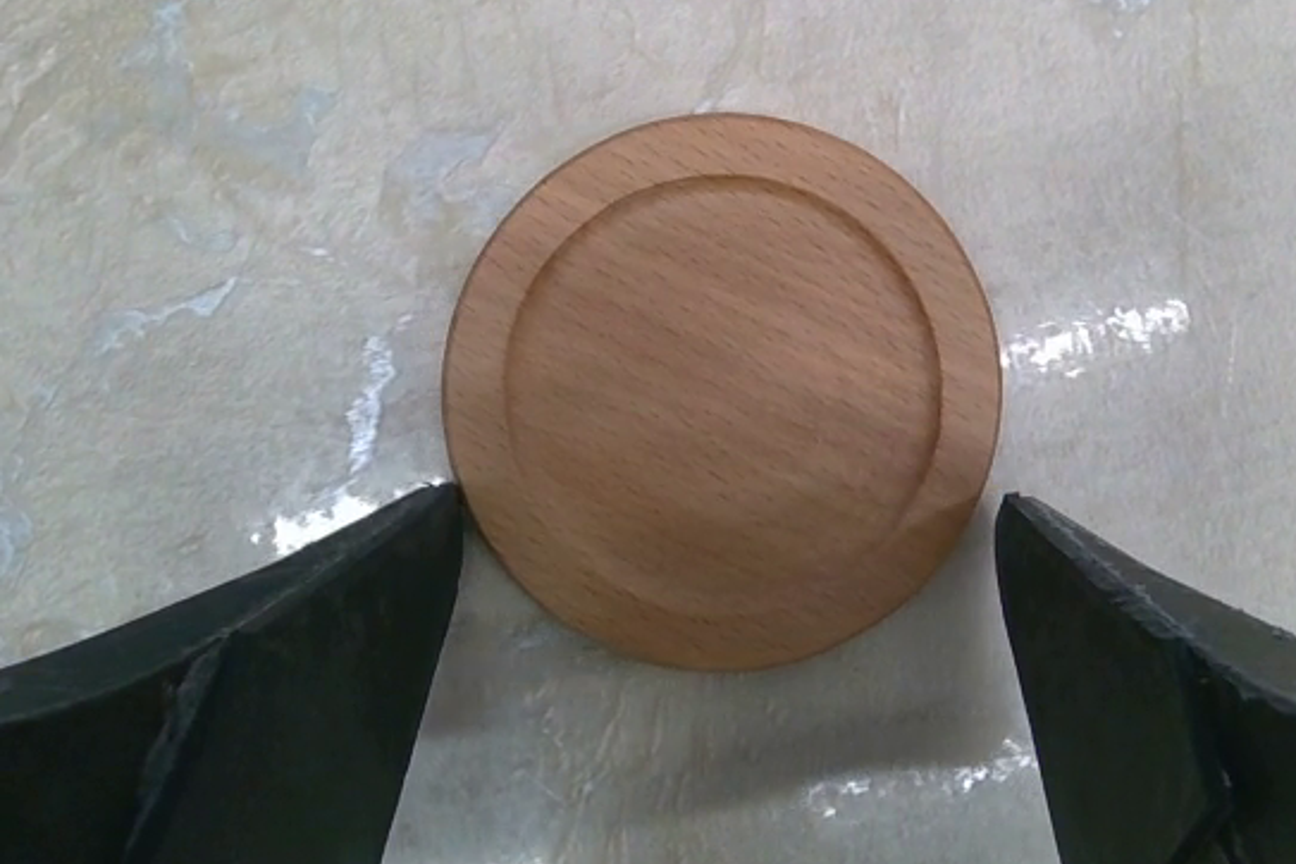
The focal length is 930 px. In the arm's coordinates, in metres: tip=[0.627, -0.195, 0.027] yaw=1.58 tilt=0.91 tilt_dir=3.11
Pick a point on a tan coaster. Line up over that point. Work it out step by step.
Tan coaster: at (724, 387)
Where the gripper would land: (727, 512)
Error right in the image ~ -0.001 m
Error up in the image ~ 0.020 m
Image right, in the arm's axes = (cos(yaw), sin(yaw)) = (cos(1.58), sin(1.58)) = (-0.009, 1.000)
Image up, in the arm's axes = (-sin(yaw), cos(yaw)) = (-1.000, -0.009)
Move = error right * image right + error up * image up = -0.001 * (-0.009, 1.000) + 0.020 * (-1.000, -0.009) = (-0.020, -0.001) m
Goal = tip + move = (0.627, -0.195) + (-0.020, -0.001) = (0.607, -0.196) m
Length of the move = sqrt((-0.020)**2 + (-0.001)**2) = 0.02002 m
Lined up already (within 0.02 m)? 0.02002 >= 0.02, so no
